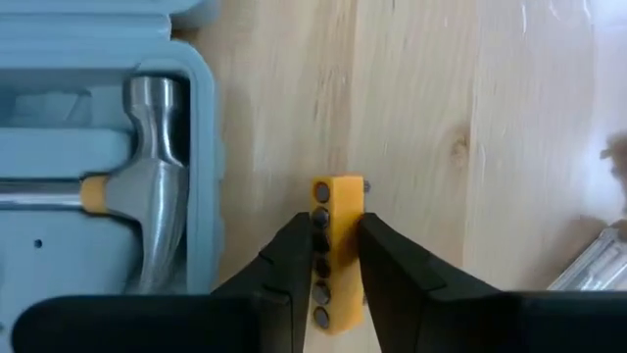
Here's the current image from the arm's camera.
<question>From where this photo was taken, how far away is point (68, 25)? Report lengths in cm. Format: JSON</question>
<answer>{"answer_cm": 9.4}</answer>
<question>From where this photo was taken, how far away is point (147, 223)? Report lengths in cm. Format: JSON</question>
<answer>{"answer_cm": 9.5}</answer>
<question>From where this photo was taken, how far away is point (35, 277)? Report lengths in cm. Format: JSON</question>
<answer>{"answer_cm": 9.8}</answer>
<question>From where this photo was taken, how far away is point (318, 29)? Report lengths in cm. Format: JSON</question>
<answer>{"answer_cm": 11.9}</answer>
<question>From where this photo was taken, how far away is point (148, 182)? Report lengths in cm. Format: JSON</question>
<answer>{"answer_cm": 9.6}</answer>
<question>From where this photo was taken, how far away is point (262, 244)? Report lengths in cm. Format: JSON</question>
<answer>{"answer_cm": 11.8}</answer>
